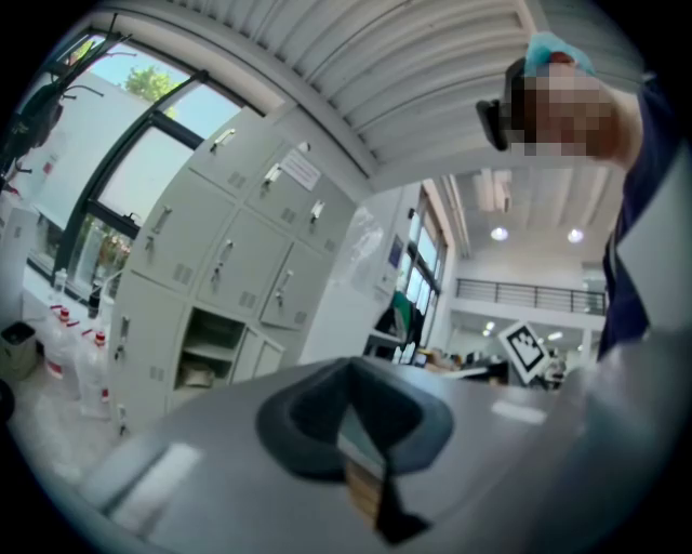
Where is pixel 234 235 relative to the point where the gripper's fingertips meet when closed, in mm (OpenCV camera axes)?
(-469, -230, 469)

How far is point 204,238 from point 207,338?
54.7cm

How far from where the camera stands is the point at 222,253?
554mm

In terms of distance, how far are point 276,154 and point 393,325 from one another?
6.735 ft

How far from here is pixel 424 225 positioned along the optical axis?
3672mm

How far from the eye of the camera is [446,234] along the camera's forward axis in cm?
480.8

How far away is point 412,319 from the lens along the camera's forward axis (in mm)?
2254

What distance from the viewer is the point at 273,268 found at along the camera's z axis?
709 millimetres

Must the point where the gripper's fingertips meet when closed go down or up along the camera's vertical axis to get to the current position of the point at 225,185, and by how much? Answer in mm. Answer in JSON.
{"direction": "up", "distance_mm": 434}

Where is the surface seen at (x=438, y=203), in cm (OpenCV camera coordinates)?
(249.6, -203.4, 387.3)

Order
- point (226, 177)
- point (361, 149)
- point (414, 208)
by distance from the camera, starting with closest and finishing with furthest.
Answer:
point (226, 177)
point (361, 149)
point (414, 208)

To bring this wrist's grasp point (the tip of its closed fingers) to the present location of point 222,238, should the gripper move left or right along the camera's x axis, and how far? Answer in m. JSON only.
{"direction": "left", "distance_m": 0.505}

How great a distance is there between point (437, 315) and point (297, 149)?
5.35m

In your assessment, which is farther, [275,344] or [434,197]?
[434,197]

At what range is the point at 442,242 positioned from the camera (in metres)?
5.01

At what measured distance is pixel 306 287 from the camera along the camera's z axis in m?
0.84

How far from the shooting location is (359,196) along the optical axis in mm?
1660

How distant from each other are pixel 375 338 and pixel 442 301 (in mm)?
4357

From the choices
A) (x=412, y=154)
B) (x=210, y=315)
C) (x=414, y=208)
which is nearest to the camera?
(x=210, y=315)

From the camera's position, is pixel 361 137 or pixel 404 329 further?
pixel 404 329

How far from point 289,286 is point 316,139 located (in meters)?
1.42

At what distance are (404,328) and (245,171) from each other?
2182mm

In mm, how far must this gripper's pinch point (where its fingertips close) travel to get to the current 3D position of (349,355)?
1041

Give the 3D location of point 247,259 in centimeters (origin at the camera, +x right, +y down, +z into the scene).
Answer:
(-42.3, -8.2, 62.6)

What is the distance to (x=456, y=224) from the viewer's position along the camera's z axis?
14.952ft

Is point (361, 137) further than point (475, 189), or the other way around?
point (475, 189)

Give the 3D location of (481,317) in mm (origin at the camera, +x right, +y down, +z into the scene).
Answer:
(4856, 1410, 4804)
